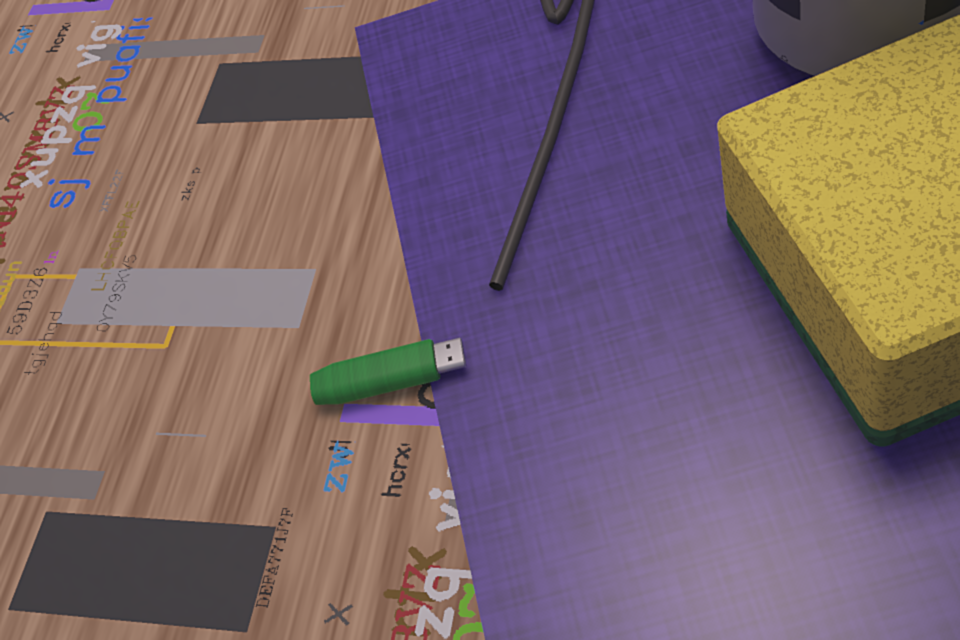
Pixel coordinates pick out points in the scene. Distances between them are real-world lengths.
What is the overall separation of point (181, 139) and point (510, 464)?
15.7 cm

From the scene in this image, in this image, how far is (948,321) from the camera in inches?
9.08

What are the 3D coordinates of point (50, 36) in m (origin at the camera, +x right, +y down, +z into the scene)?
(-0.144, -0.095, 0.411)

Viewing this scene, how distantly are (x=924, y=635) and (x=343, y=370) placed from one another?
0.14 m

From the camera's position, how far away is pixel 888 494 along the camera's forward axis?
0.25 m

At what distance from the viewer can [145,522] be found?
0.960 feet

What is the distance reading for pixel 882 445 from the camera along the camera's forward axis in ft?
0.85

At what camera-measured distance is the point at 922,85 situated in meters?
0.26

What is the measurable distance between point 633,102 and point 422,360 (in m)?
0.10

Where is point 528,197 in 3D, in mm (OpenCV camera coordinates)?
(13, -32, 317)

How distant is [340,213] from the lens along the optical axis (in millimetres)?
335

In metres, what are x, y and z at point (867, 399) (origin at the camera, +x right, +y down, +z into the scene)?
(0.079, 0.016, 0.248)

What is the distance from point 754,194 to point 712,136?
0.06 metres

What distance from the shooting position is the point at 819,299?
25.1 cm

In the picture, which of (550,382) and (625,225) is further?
(625,225)

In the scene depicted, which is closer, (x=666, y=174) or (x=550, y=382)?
(x=550, y=382)

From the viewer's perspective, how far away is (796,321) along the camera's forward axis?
0.905 feet

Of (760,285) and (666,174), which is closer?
(760,285)

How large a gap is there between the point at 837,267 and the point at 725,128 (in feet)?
0.15

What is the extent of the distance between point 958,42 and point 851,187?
0.05 m

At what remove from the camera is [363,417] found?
0.969ft
